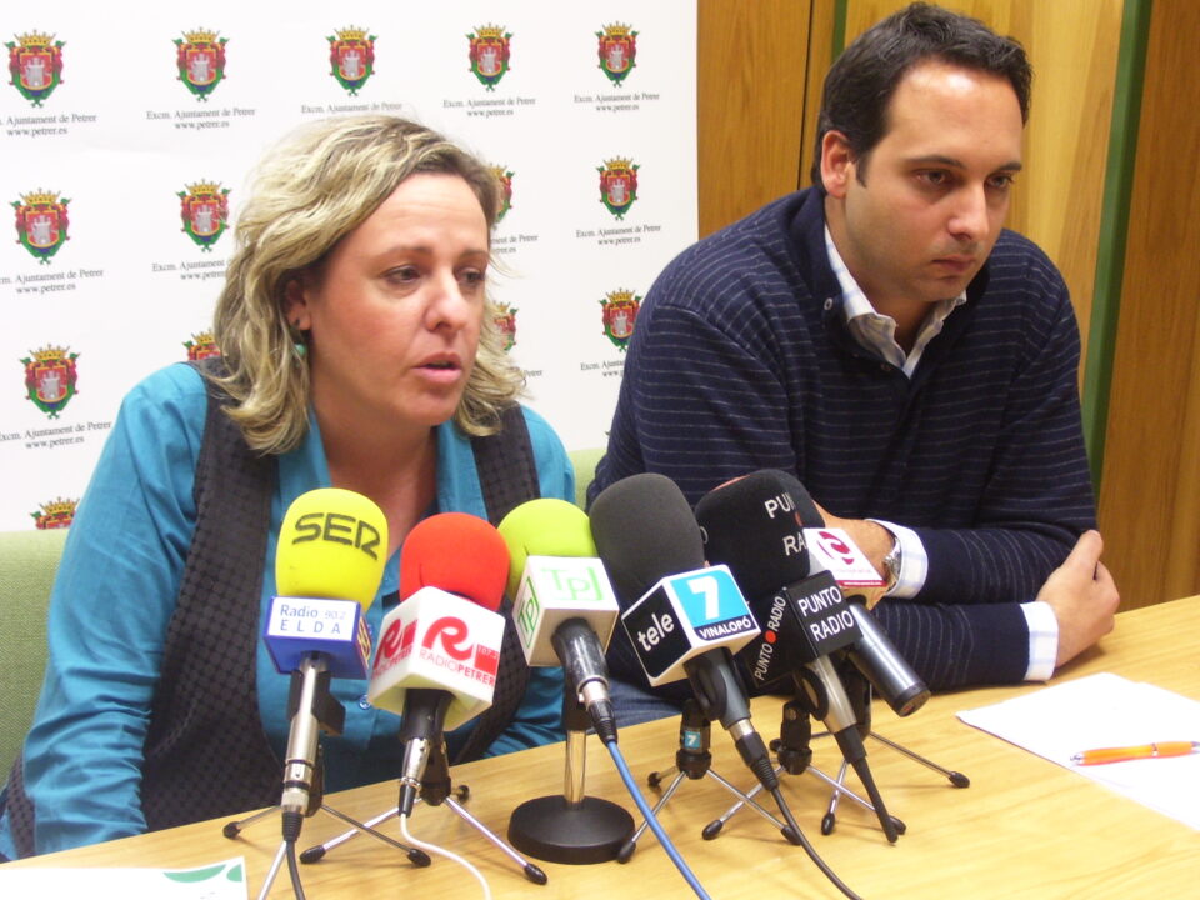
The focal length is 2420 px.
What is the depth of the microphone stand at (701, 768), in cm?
178.1
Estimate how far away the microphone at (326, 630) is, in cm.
166.3
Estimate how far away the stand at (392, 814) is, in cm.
173.4
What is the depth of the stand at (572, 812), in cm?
172.0
